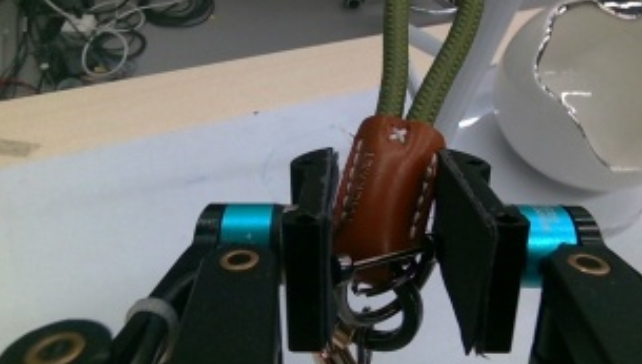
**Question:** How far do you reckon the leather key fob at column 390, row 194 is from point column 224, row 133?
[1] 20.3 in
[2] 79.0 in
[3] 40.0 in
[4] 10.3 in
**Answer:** [4] 10.3 in

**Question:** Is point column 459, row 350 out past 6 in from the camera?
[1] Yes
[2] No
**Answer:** [1] Yes

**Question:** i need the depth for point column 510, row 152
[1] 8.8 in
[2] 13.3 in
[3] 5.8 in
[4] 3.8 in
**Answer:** [2] 13.3 in

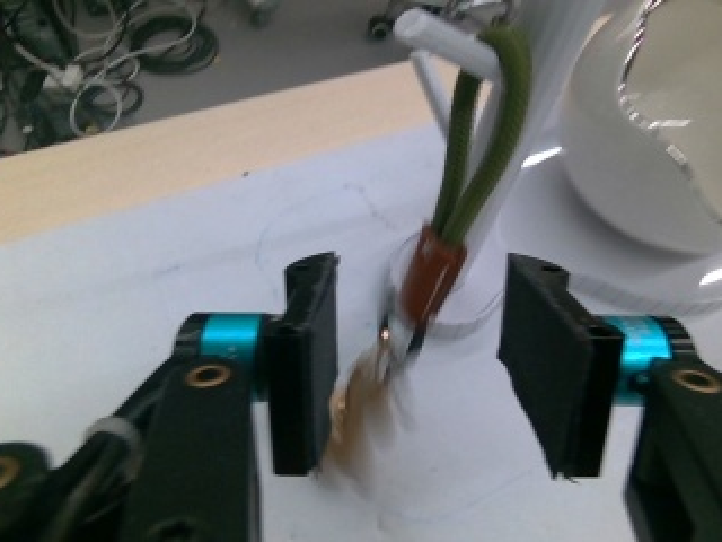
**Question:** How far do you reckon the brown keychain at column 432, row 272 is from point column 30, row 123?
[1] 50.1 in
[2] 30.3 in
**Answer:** [1] 50.1 in

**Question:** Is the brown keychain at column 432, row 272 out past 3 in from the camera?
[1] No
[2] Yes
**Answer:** [2] Yes

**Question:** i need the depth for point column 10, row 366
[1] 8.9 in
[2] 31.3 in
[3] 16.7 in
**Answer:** [1] 8.9 in

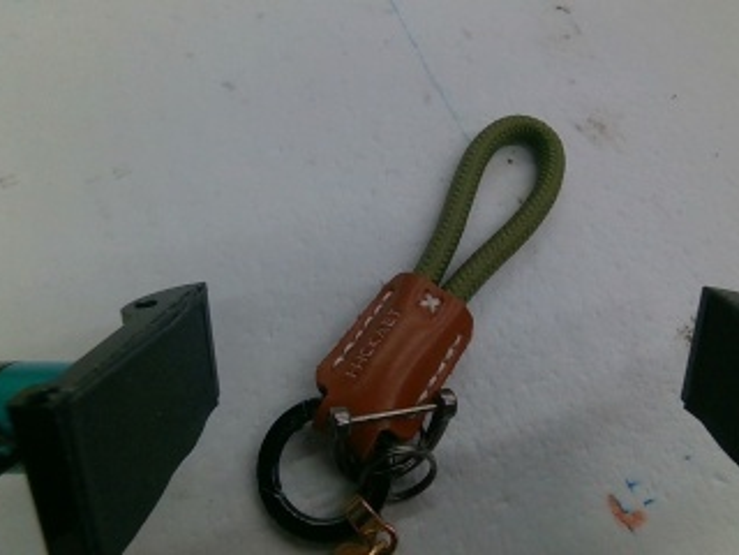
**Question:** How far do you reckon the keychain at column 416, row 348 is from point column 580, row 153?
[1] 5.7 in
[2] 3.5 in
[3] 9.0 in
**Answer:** [2] 3.5 in

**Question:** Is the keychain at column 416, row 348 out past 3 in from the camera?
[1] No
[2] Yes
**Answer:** [2] Yes

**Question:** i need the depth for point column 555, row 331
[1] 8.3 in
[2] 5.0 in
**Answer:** [2] 5.0 in

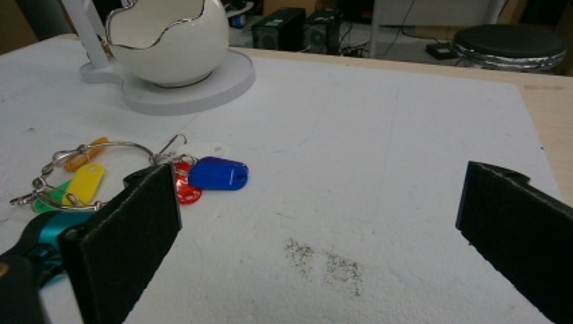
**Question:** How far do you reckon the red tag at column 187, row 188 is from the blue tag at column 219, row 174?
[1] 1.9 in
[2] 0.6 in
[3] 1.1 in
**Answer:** [3] 1.1 in

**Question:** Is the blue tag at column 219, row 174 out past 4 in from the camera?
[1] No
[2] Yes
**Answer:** [2] Yes

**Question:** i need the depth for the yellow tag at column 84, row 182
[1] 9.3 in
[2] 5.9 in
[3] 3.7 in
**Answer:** [1] 9.3 in

